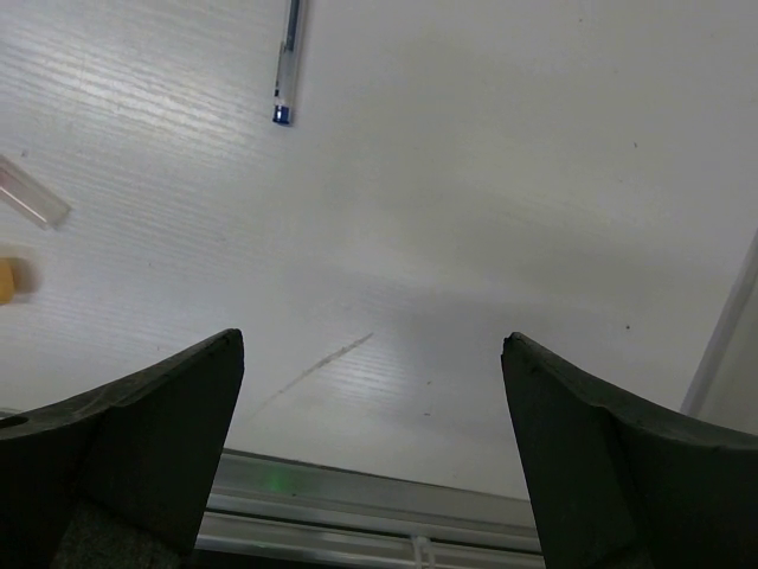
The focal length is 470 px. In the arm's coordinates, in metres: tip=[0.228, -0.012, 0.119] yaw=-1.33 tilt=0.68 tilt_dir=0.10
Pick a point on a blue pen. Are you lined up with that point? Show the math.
Blue pen: at (287, 65)
Spot straight below the gripper: (357, 276)
Offset right in the picture ≈ -0.034 m
Offset up in the picture ≈ 0.105 m
Picture right, in the arm's axes = (cos(yaw), sin(yaw)) = (cos(-1.33), sin(-1.33)) = (0.238, -0.971)
Picture up, in the arm's axes = (-sin(yaw), cos(yaw)) = (0.971, 0.238)
Move = offset right * picture right + offset up * picture up = -0.034 * (0.238, -0.971) + 0.105 * (0.971, 0.238) = (0.094, 0.058) m
Target = tip + move = (0.228, -0.012) + (0.094, 0.058) = (0.322, 0.046) m
Distance to move = sqrt(0.094^2 + 0.058^2) = 0.110 m
Lined up (within 0.02 m)? 0.110 >= 0.02, so no
